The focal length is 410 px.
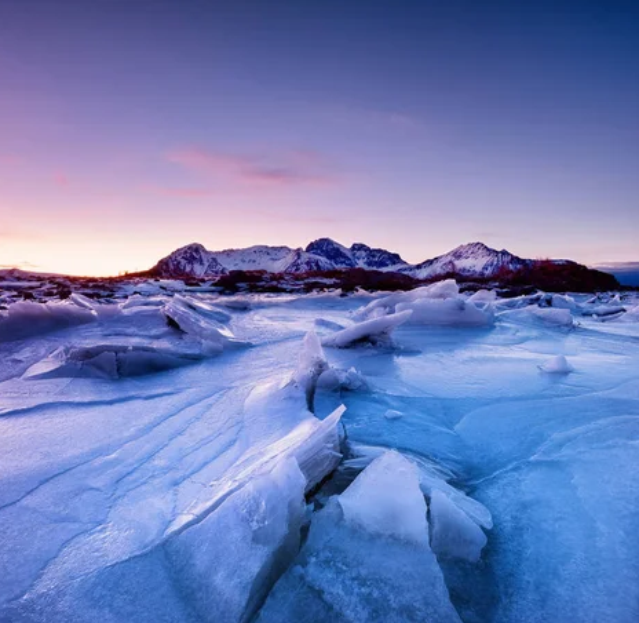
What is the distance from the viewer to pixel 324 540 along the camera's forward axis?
1141 mm

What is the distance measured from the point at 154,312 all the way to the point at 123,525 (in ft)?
16.5

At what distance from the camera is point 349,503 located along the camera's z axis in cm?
119

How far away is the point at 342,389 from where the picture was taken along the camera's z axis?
2.85 meters

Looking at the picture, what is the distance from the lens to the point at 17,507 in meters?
1.42

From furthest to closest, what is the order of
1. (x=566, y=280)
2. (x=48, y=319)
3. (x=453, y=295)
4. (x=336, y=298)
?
(x=566, y=280)
(x=336, y=298)
(x=453, y=295)
(x=48, y=319)

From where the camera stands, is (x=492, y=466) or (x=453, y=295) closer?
(x=492, y=466)

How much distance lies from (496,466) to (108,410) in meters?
2.23

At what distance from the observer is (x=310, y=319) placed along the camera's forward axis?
26.8 feet

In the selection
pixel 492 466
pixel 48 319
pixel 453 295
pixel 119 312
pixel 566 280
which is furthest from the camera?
pixel 566 280

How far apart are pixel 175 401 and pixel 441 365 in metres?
2.48

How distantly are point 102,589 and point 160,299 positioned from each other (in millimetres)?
8541

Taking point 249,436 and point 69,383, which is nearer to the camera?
point 249,436

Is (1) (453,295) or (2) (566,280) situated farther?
(2) (566,280)

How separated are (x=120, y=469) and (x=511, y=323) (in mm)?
7545

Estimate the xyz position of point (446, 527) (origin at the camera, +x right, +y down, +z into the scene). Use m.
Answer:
(0.39, 0.66, 1.18)

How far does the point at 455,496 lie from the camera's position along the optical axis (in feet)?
4.51

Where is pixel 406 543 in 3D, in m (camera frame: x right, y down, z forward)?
(0.25, 0.67, 1.11)

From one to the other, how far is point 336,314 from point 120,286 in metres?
15.1

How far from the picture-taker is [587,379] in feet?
10.7

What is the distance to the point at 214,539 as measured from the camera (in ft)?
3.66

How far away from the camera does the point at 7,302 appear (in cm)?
863

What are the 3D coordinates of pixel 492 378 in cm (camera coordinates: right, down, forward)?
(149, 58, 338)
